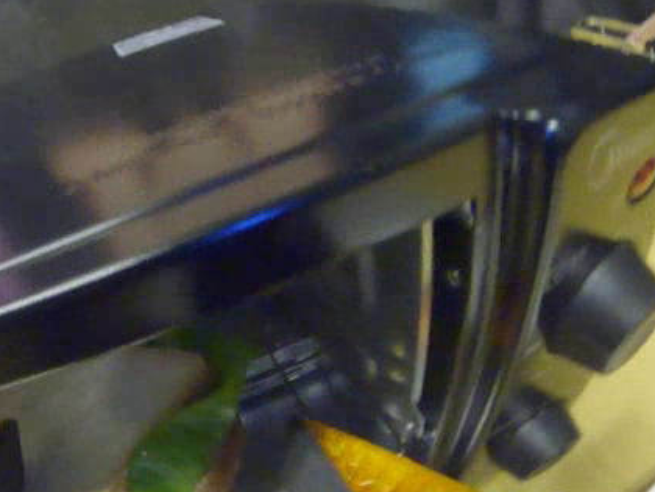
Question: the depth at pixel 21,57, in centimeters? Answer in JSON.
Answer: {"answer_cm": 41.6}

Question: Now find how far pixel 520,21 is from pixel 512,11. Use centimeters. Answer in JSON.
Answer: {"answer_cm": 2.7}

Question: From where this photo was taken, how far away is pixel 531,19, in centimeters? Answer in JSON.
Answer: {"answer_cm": 71.6}

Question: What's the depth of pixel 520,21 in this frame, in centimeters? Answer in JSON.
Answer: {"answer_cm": 70.4}

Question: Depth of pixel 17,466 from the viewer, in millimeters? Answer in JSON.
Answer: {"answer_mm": 112}

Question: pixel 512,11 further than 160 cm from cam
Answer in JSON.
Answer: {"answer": false}

